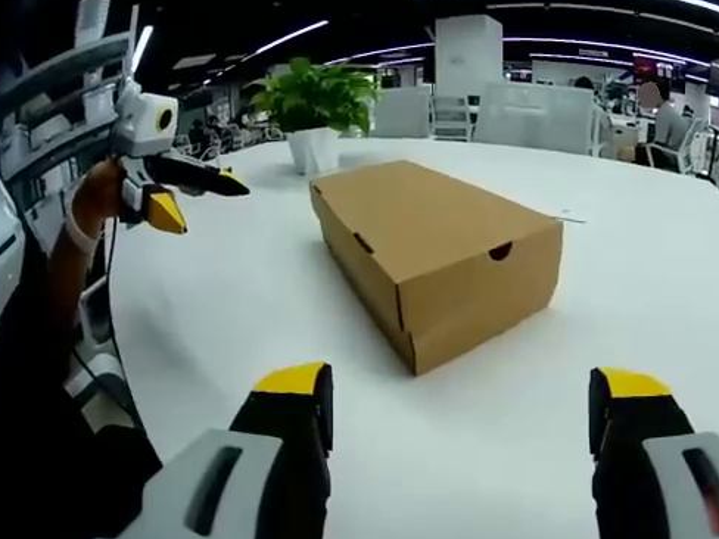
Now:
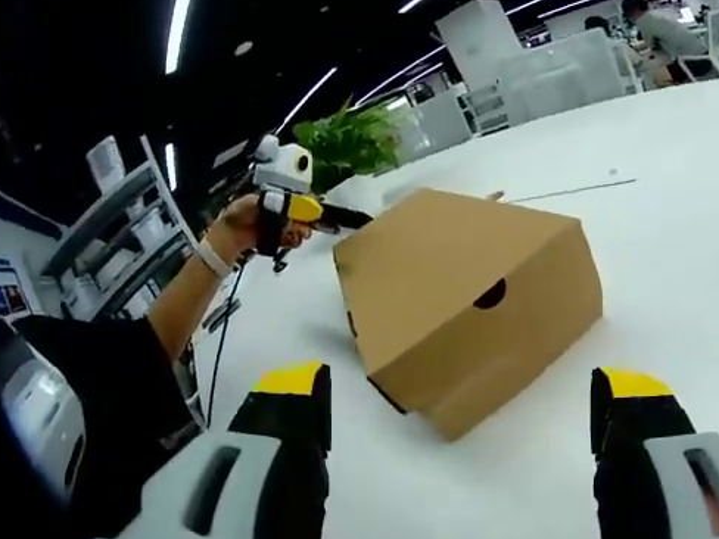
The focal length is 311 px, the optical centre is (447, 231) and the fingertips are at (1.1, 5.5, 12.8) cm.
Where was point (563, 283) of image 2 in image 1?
[538, 266]
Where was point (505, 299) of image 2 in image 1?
[503, 259]
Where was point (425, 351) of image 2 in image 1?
[434, 279]
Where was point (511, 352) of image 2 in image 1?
[489, 307]
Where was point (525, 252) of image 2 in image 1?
[523, 230]
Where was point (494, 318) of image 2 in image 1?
[490, 273]
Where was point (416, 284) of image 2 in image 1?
[422, 228]
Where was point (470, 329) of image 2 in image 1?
[470, 274]
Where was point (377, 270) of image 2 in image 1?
[373, 207]
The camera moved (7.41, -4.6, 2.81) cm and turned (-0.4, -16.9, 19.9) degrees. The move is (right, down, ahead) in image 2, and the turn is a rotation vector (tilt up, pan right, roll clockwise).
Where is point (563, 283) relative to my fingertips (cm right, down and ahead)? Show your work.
Match in image 1: (538, 266)
Lens distortion: small
Without the rotation = (538, 266) rotated by (0.4, 16.9, -19.9) degrees = (656, 213)
Parallax in x = 656 - 563 = 93 px
Pixels from centre = 656 - 447 = 209 px
Depth = (focal length * move right - pixels from centre * move ahead) / parallax = (311 * 7.41 - 209 * 2.81) / 93 = (2304.51 - 587.29) / 93 = 1717.22 / 93 = 18.5 cm
Right of the camera: about 7.3 cm
Down from the camera: about 3.3 cm
From the fingertips = (right, down, depth) - fingertips = (7.3, 3.3, 18.5) - (1.1, 5.5, 12.8) = (6.2, -2.2, 5.7) cm
Would closing now pinch that exact spot? no
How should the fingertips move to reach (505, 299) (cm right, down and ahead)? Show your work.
Match in image 1: (503, 259)
Lens distortion: small
Without the rotation = (503, 259) rotated by (0.4, 16.9, -19.9) degrees = (611, 220)
Parallax in x = 611 - 505 = 106 px
Pixels from centre = 611 - 447 = 164 px
Depth = (focal length * move right - pixels from centre * move ahead) / parallax = (311 * 7.41 - 164 * 2.81) / 106 = (2304.51 - 460.84) / 106 = 1843.67 / 106 = 17.4 cm
Right of the camera = (x - centre x) * depth / focal length = (505 - 447) * 17.4 / 311 = 3.2 cm
Down from the camera = (y - centre y) * depth / focal length = (299 - 231) * 17.4 / 311 = 3.8 cm
From the fingertips = (right, down, depth) - fingertips = (3.2, 3.8, 17.4) - (1.1, 5.5, 12.8) = (2.1, -1.7, 4.6) cm
Would closing now pinch that exact spot? no
